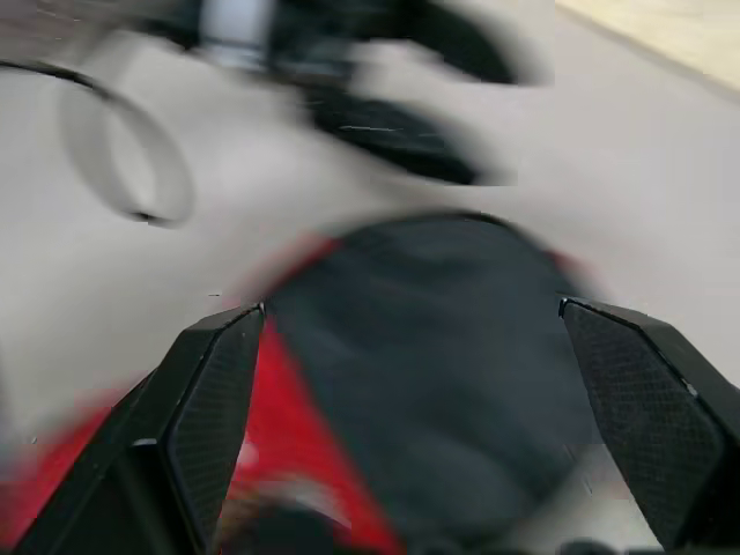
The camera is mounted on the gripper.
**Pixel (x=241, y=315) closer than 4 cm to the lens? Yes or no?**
no

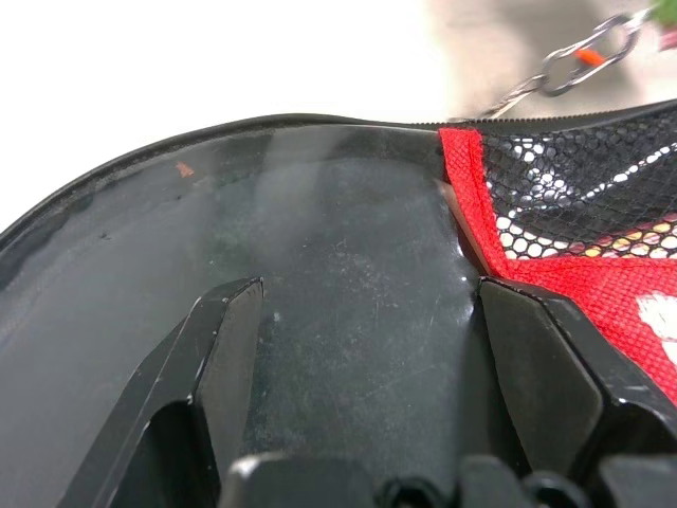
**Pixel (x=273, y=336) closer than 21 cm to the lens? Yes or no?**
yes

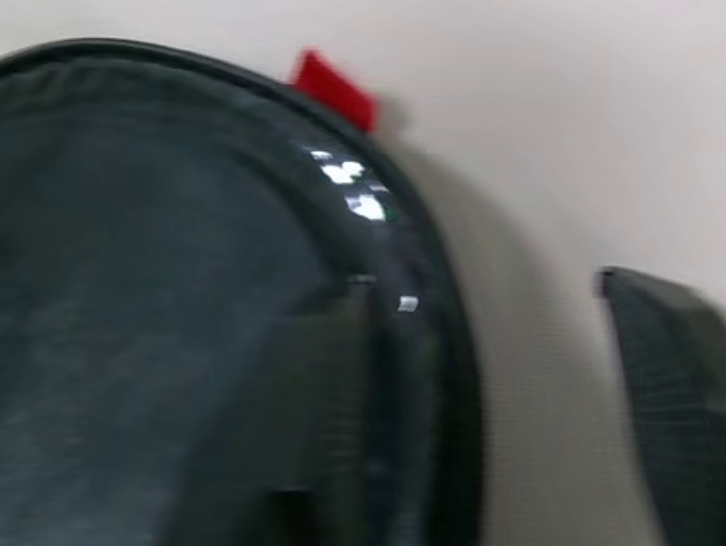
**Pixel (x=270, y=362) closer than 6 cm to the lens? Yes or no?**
no

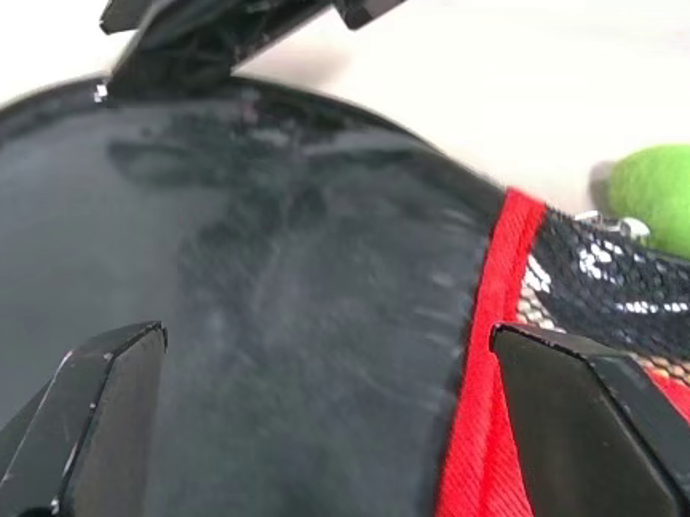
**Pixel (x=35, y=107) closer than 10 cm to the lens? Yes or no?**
no

